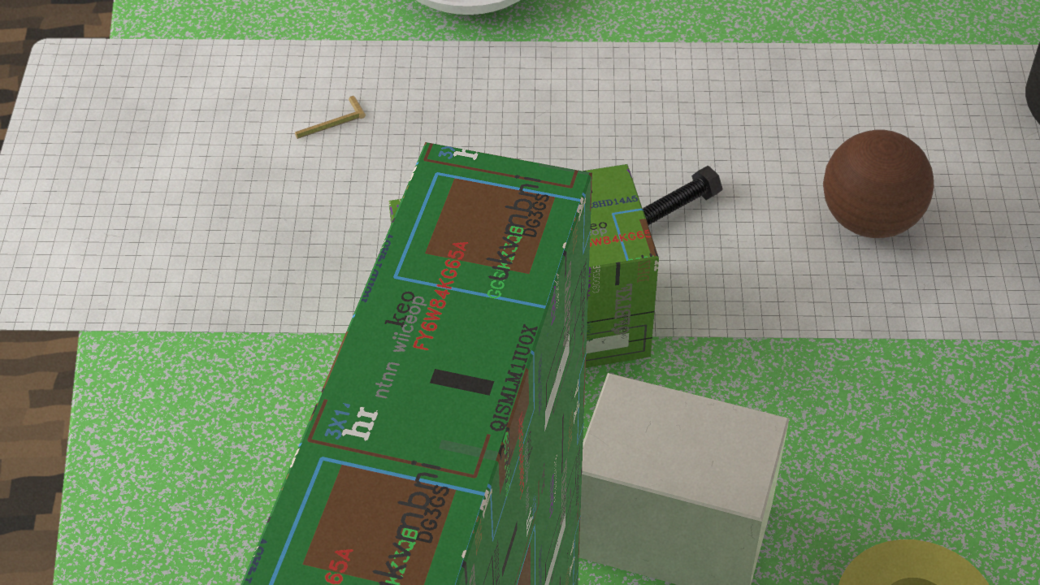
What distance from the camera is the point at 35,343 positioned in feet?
6.69

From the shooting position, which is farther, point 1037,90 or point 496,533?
point 1037,90

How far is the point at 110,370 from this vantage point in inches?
32.82

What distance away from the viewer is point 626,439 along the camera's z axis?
0.72m

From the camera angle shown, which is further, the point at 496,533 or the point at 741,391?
the point at 741,391

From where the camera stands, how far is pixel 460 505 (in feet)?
1.47

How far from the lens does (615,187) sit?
80.2cm

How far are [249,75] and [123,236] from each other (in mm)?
136

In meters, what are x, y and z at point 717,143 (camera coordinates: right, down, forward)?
(0.110, -0.083, 0.929)

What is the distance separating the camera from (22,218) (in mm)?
899

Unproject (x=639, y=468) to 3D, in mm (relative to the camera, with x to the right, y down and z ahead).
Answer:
(51, 75, 708)

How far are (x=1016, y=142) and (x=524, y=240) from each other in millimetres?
508

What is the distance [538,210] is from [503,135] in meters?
0.43

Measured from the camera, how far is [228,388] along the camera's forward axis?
2.709 ft

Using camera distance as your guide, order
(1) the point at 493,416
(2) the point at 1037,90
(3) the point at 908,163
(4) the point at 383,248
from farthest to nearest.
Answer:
(2) the point at 1037,90 → (3) the point at 908,163 → (4) the point at 383,248 → (1) the point at 493,416

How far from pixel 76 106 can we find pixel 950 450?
1.704 ft

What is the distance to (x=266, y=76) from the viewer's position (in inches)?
38.05
